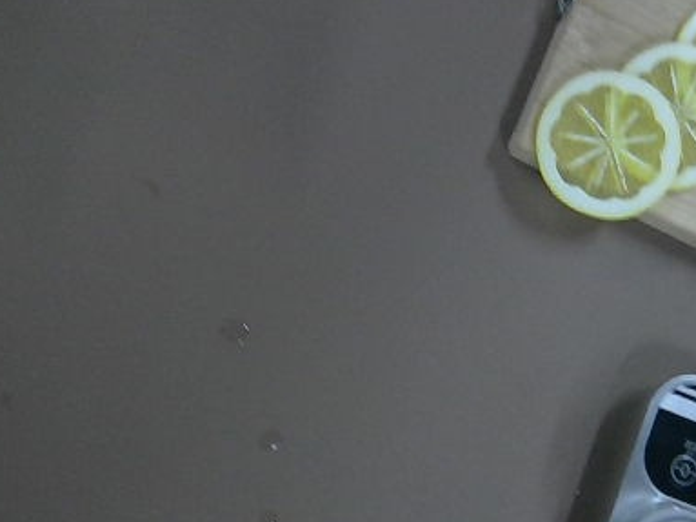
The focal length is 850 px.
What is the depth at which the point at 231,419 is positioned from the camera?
1.121ft

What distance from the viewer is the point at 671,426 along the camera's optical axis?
0.34m

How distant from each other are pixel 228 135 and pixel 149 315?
78mm

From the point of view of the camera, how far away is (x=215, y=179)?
34.8cm

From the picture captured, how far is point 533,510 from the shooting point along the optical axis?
1.146ft

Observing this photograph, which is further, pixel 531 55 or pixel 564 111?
pixel 531 55

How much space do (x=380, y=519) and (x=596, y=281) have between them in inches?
5.39

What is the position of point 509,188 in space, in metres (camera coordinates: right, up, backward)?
(0.069, 0.031, -0.358)

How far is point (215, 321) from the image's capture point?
34.4 cm

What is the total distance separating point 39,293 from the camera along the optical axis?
33.9 centimetres

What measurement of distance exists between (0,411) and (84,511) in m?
0.05

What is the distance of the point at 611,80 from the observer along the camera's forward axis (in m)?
0.34

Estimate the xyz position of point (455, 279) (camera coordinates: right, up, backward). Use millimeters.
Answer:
(45, -8, -353)

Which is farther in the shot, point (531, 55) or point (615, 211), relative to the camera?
point (531, 55)

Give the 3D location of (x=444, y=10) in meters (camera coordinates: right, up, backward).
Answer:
(0.041, 0.104, -0.361)

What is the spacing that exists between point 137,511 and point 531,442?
0.538 feet

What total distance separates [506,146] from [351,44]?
0.251 feet

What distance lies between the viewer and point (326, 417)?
0.34 m

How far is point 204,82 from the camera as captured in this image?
0.35 metres

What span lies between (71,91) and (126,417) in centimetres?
12.9
